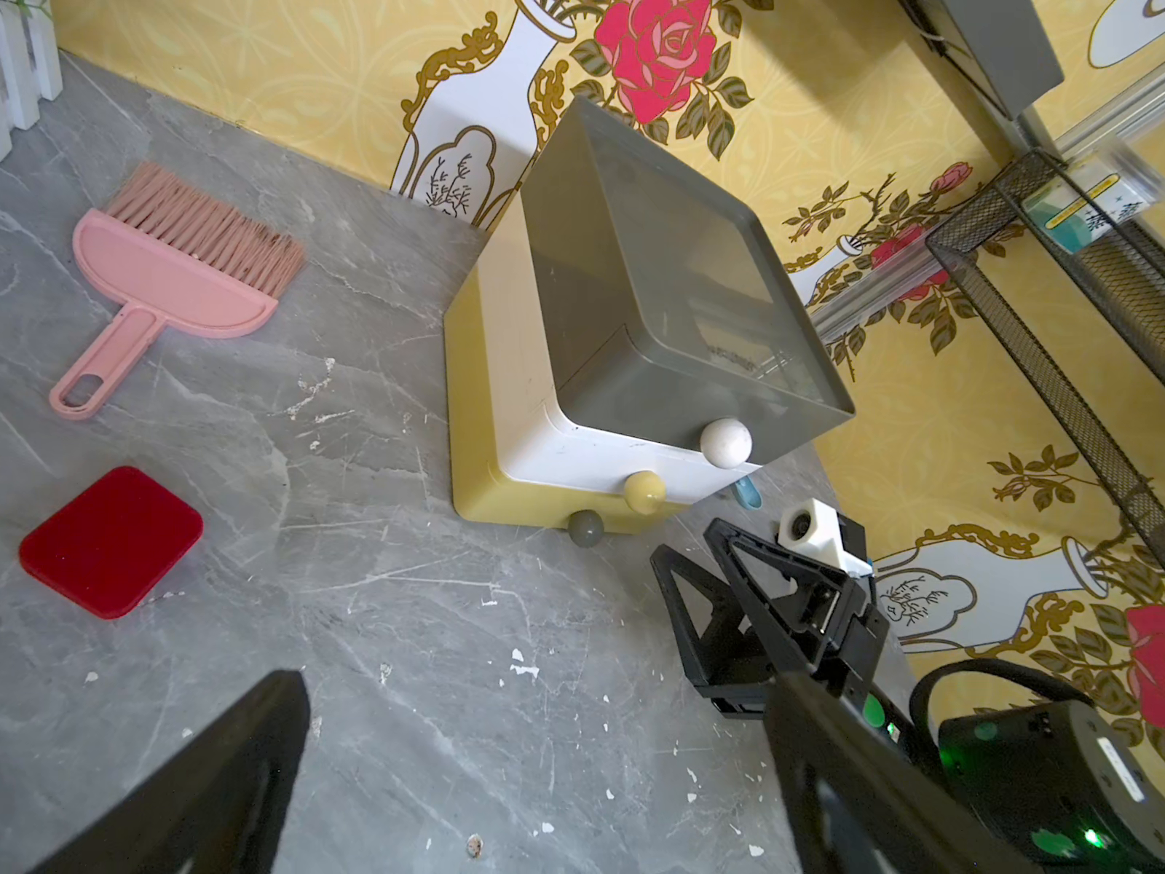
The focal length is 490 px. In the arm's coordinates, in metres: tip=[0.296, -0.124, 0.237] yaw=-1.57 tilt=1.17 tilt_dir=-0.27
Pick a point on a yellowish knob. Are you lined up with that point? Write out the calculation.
Yellowish knob: pixel (643, 489)
Going straight down, the gripper lands at: (292, 759)
Error right in the picture: about 0.172 m
Error up in the picture: about 0.148 m
Picture right, in the arm's axes = (cos(yaw), sin(yaw)) = (cos(-1.57), sin(-1.57)) = (0.001, -1.000)
Picture up, in the arm's axes = (-sin(yaw), cos(yaw)) = (1.000, 0.001)
Move = error right * picture right + error up * picture up = 0.172 * (0.001, -1.000) + 0.148 * (1.000, 0.001) = (0.148, -0.172) m
Goal = tip + move = (0.296, -0.124) + (0.148, -0.172) = (0.444, -0.296) m
Length of the move = sqrt(0.148^2 + (-0.172)^2) = 0.227 m
Lined up (within 0.02 m)? 0.227 >= 0.02, so no
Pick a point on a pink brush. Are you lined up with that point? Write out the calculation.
Pink brush: pixel (196, 268)
Going straight down, the gripper lands at: (292, 759)
Error right in the picture: about -0.139 m
Error up in the picture: about 0.272 m
Picture right, in the arm's axes = (cos(yaw), sin(yaw)) = (cos(-1.57), sin(-1.57)) = (0.001, -1.000)
Picture up, in the arm's axes = (-sin(yaw), cos(yaw)) = (1.000, 0.001)
Move = error right * picture right + error up * picture up = -0.139 * (0.001, -1.000) + 0.272 * (1.000, 0.001) = (0.272, 0.139) m
Goal = tip + move = (0.296, -0.124) + (0.272, 0.139) = (0.568, 0.015) m
Length of the move = sqrt(0.272^2 + 0.139^2) = 0.305 m
Lined up (within 0.02 m)? 0.305 >= 0.02, so no
